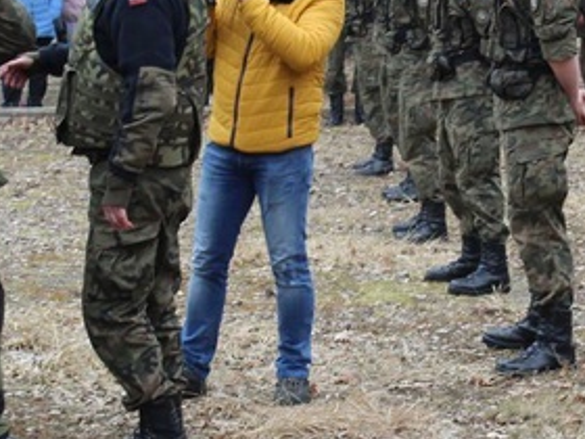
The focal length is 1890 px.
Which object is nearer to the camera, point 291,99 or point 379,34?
point 291,99

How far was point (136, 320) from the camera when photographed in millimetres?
6995

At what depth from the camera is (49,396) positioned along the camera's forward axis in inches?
339

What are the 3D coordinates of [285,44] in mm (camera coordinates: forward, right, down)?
(7637, -28, -703)

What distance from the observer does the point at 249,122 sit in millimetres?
7814

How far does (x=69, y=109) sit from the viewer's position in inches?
273

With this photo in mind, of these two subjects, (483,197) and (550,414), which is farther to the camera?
(483,197)

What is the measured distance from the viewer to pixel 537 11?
8503 mm

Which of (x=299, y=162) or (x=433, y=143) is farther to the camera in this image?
(x=433, y=143)

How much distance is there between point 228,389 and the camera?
862 cm

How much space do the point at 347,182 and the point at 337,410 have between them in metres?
7.14

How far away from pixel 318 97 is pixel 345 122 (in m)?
10.5

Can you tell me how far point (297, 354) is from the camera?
8268mm

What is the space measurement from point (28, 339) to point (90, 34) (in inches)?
123

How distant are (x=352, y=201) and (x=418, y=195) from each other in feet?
5.52

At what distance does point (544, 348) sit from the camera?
882 cm

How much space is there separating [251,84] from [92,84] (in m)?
1.08

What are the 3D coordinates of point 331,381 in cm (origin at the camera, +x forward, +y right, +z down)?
(881, 18, 76)

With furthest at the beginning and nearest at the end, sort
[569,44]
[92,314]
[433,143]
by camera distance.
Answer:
[433,143], [569,44], [92,314]

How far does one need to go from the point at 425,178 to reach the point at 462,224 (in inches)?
56.8

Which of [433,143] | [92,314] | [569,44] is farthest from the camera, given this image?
[433,143]

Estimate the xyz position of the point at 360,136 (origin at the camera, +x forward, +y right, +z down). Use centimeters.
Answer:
(1751, 63, -77)

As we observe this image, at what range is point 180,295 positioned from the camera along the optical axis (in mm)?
10907
